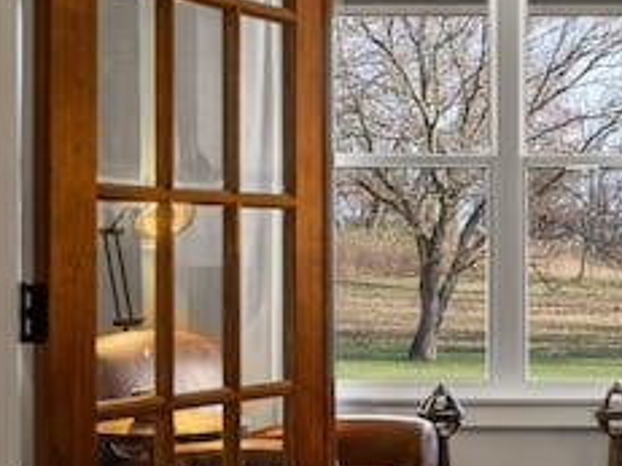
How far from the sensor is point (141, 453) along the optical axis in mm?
2106

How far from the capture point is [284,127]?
2.32 meters

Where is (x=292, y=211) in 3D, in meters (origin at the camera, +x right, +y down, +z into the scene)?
(-0.03, -0.04, 2.33)

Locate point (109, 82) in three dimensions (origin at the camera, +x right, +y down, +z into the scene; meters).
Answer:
(-0.32, -0.24, 2.06)

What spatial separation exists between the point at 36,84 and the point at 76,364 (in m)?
0.43

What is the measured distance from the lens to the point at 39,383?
1973 millimetres

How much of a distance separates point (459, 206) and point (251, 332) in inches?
121

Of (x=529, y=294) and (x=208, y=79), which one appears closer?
(x=208, y=79)

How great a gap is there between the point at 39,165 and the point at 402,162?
11.1ft

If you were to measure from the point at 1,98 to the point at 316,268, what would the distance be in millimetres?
708

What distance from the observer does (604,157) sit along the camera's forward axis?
5.12 metres

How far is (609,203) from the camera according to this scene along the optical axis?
5.14 meters

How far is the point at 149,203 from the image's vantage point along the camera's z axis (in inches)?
83.3

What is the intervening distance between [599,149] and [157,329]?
3.39 m

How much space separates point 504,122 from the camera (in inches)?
204

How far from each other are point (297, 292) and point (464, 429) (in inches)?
114

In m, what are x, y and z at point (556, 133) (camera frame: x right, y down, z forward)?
(1.02, -0.42, 5.18)

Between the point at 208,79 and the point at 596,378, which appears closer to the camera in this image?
the point at 208,79

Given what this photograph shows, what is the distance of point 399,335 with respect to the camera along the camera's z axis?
17.5 feet

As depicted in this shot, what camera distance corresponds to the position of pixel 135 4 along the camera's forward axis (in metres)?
2.10
